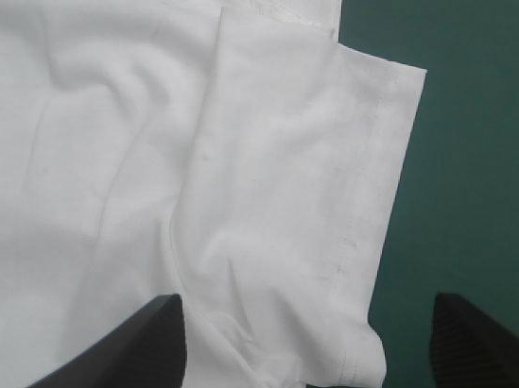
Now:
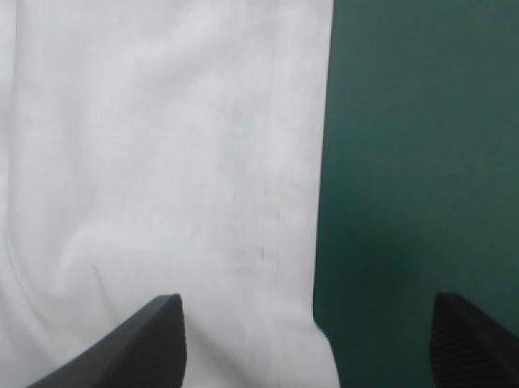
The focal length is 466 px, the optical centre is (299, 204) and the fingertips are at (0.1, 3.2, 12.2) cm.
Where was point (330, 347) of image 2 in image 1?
[381, 343]
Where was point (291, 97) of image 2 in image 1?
[376, 166]
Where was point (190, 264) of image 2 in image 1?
[288, 269]
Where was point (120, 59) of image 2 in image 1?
[266, 125]
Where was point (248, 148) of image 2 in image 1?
[340, 195]
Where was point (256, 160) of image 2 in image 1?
[345, 204]
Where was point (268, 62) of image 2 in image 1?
[364, 141]
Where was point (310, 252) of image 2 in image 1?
[373, 273]
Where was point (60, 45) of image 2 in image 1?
[231, 111]
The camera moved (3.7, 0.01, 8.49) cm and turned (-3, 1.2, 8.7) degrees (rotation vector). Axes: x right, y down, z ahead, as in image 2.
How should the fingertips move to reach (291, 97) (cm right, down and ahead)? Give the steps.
Same point in image 1: (376, 166)
Lens distortion: small
With the camera's turn undone = (376, 166) rotated by (3, -1.2, -8.7) degrees = (358, 131)
Disparity in x = 358 - 291 = 67 px
Pixels from centre = 358 - 299 = 59 px
Depth = (focal length * move right - pixels from centre * move ahead) / disparity = (466 * 3.7 - 59 * 8.49) / 67 = (1724.2 - 500.91) / 67 = 1223.29 / 67 = 18.3 cm
Right of the camera = (x - centre x) * depth / focal length = (291 - 299) * 18.3 / 466 = -0.3 cm
Down from the camera = (y - centre y) * depth / focal length = (97 - 204) * 18.3 / 466 = -4.2 cm
Offset = (right, down, depth) - fingertips = (-0.3, -4.2, 18.3) - (0.1, 3.2, 12.2) = (-0.4, -7.4, 6.1) cm
Between the fingers? no
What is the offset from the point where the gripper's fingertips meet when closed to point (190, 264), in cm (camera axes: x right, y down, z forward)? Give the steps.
Same point in image 1: (288, 269)
Lens distortion: small
With the camera's turn undone = (288, 269) rotated by (3, -1.2, -8.7) degrees = (286, 246)
Disparity in x = 286 - 190 = 96 px
Pixels from centre = 286 - 299 = -13 px
Depth = (focal length * move right - pixels from centre * move ahead) / disparity = (466 * 3.7 - (-13) * 8.49) / 96 = (1724.2 - (-110.37)) / 96 = 1834.57 / 96 = 19.1 cm
Right of the camera = (x - centre x) * depth / focal length = (190 - 299) * 19.1 / 466 = -4.5 cm
Down from the camera = (y - centre y) * depth / focal length = (264 - 204) * 19.1 / 466 = 2.5 cm
Offset = (right, down, depth) - fingertips = (-4.5, 2.5, 19.1) - (0.1, 3.2, 12.2) = (-4.6, -0.7, 6.9) cm
Between the fingers? no
